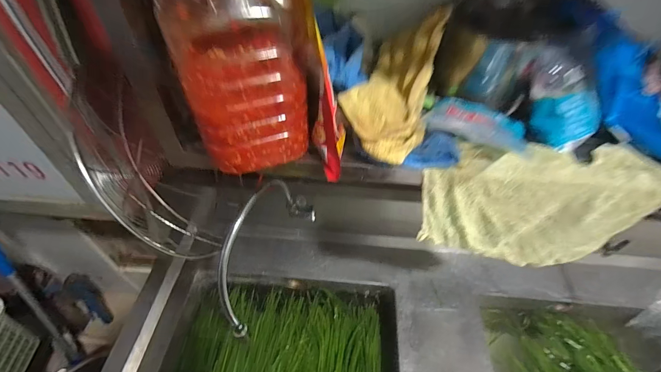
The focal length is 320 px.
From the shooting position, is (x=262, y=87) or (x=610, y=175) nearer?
(x=262, y=87)

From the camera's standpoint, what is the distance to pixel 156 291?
73.8 centimetres

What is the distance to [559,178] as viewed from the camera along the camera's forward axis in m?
0.357

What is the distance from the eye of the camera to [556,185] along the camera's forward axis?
35.8cm

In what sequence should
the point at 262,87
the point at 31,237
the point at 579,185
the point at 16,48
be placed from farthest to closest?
the point at 31,237
the point at 16,48
the point at 579,185
the point at 262,87

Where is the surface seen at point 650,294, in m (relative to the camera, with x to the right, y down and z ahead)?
(0.800, 0.271, 0.791)

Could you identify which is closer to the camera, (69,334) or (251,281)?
(251,281)

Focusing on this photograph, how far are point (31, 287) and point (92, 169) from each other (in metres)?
1.032

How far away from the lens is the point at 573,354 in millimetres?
779

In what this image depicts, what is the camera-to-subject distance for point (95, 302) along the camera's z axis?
1.382 meters

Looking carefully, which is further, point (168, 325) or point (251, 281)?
point (251, 281)

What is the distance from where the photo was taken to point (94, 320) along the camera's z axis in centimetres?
137.2

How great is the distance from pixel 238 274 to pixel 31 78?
58.4 cm

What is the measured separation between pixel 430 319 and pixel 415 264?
23.3 centimetres

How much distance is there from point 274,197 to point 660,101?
72.5 centimetres

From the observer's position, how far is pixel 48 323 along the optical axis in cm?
120.6

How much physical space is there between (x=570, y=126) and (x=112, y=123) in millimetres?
615

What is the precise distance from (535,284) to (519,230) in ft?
1.617

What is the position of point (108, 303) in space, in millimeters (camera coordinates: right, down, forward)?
(-978, 518, 1394)

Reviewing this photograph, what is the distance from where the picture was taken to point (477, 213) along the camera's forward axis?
0.409m

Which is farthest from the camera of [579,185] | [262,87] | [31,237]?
[31,237]

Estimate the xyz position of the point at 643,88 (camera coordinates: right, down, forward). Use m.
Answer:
(0.365, -0.113, 0.369)

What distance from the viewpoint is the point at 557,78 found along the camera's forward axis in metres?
0.352
